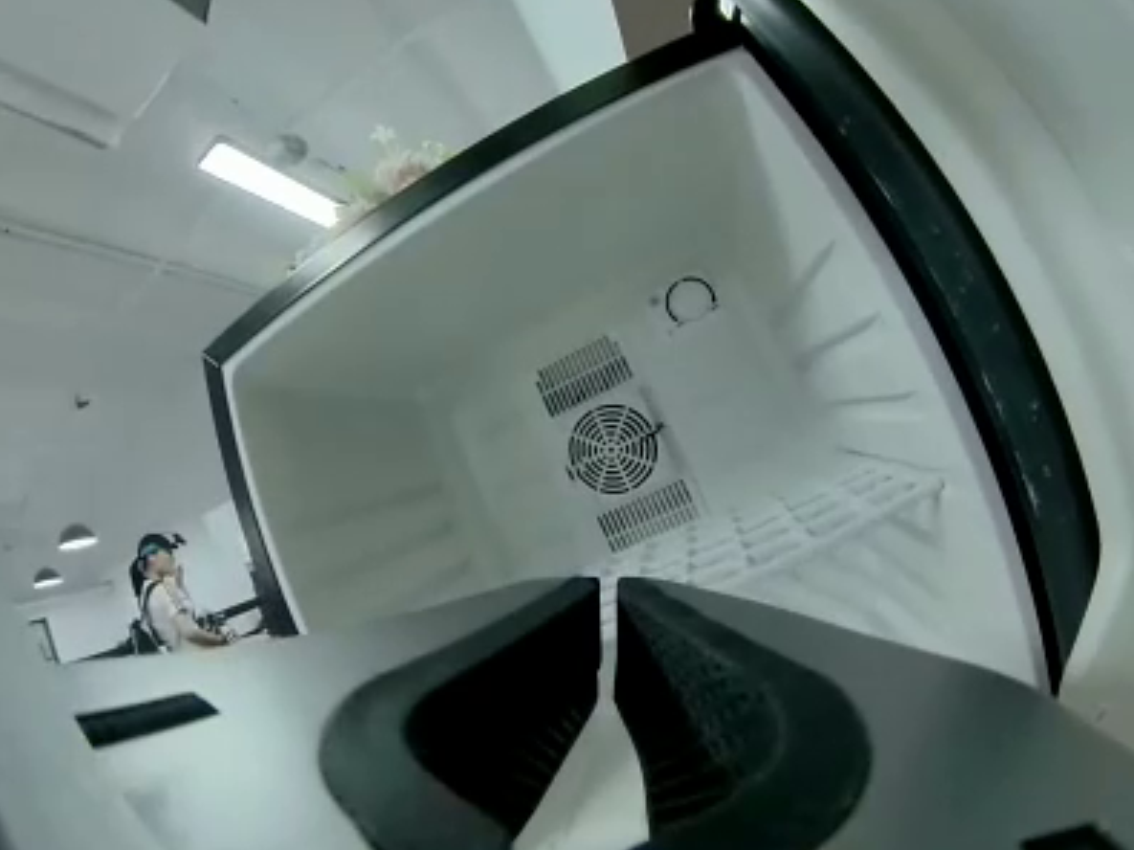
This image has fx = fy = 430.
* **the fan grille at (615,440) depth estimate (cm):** 38.6
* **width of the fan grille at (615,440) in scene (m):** 0.078
